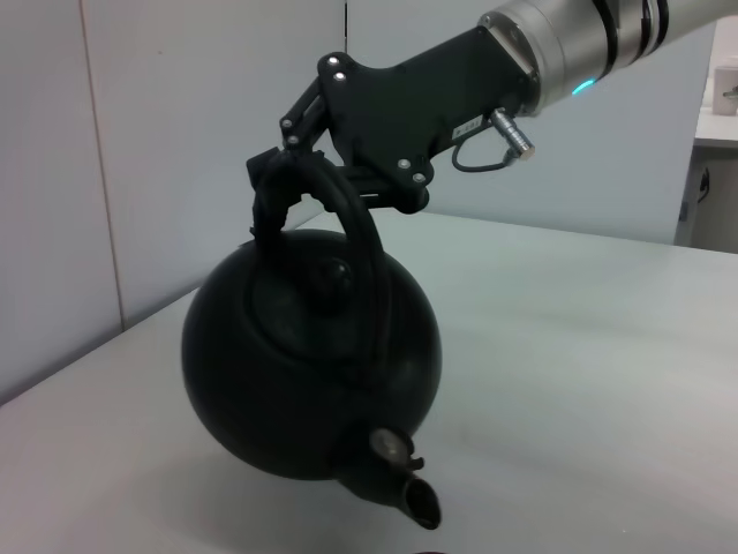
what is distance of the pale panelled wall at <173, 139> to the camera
Roughly 0.601 m.
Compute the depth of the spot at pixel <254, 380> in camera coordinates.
Roughly 0.316 m.
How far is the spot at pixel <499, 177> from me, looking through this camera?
Roughly 0.837 m.
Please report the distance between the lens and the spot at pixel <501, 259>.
Roughly 0.729 m.
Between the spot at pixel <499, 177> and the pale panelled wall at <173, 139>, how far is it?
Roughly 0.401 m.
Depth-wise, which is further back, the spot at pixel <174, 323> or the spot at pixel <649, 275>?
The spot at pixel <649, 275>.
